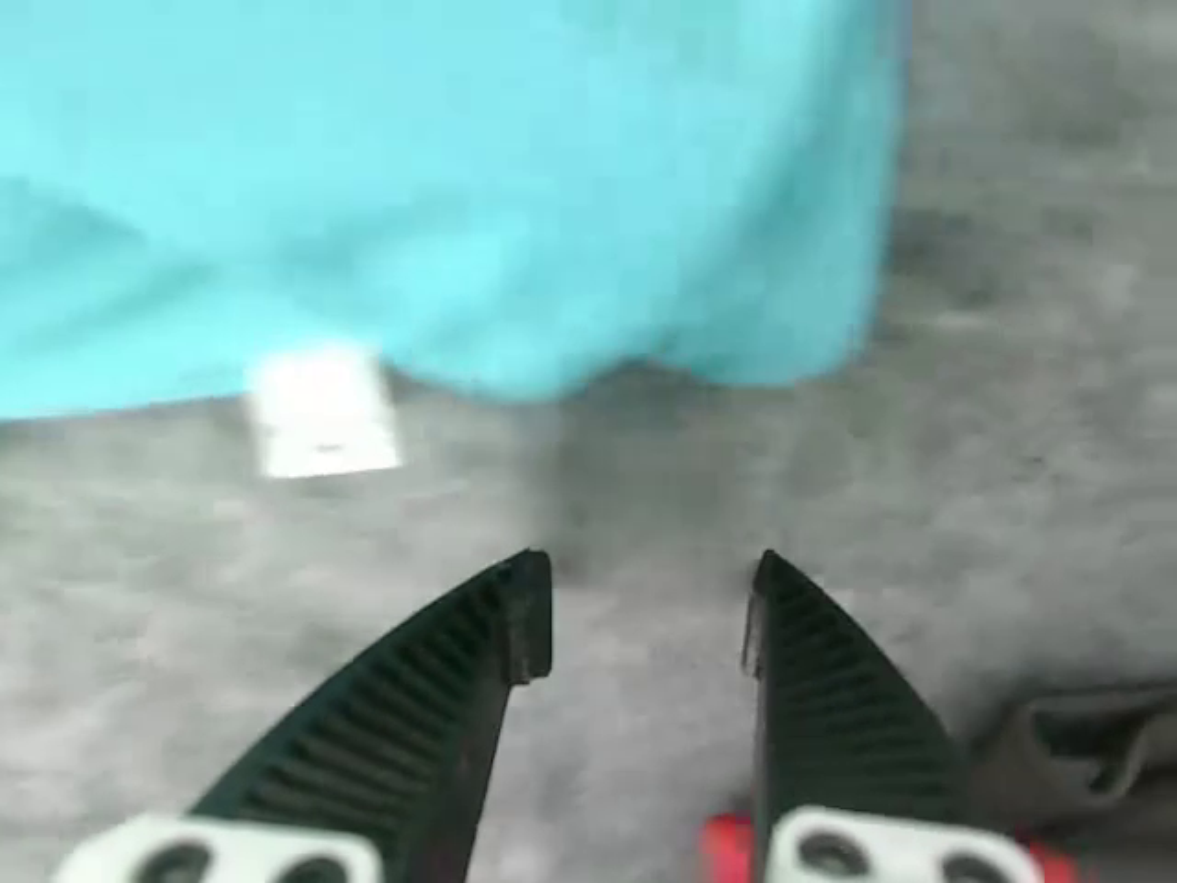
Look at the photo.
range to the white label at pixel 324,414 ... 0.113 metres
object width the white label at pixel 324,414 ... 0.021 metres
